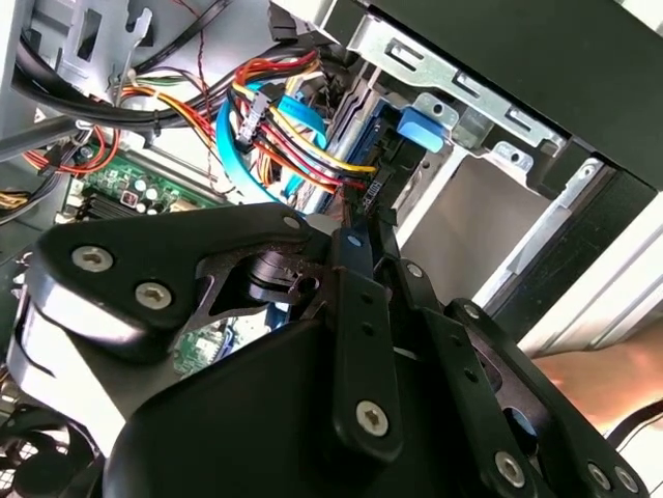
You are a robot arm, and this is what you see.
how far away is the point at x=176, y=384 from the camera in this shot The point at x=176, y=384 sits about 66 mm away.
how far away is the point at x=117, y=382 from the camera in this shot The point at x=117, y=382 sits about 65 mm away.
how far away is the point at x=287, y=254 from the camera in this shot The point at x=287, y=254 sits about 110 mm away.
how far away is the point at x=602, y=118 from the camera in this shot The point at x=602, y=118 sits about 134 mm away.
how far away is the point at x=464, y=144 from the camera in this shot The point at x=464, y=144 sits about 157 mm away.
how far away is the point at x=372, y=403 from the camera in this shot The point at x=372, y=403 sits about 67 mm away.
